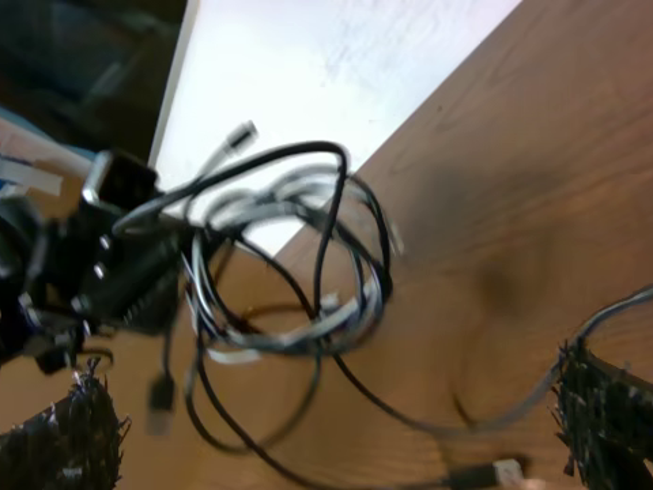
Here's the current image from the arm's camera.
Estimate the distance between the camera and the point at (74, 86). Use a full sentence. Answer: The distance from the camera to the point at (74, 86) comes out to 85.6 centimetres.
Find the distance between the point at (456, 463) and the camera. Tell me briefly. Answer: The point at (456, 463) sits 29.0 centimetres from the camera.
how far is the point at (74, 86) from the point at (456, 463) in real life
Answer in a sentence. Answer: The Euclidean distance from the point at (456, 463) to the point at (74, 86) measures 93.1 centimetres.
How far does the point at (333, 455) sit from the point at (416, 467)? Answer in a sentence. Answer: In the real scene, the point at (416, 467) and the point at (333, 455) are separated by 13.5 centimetres, point to point.
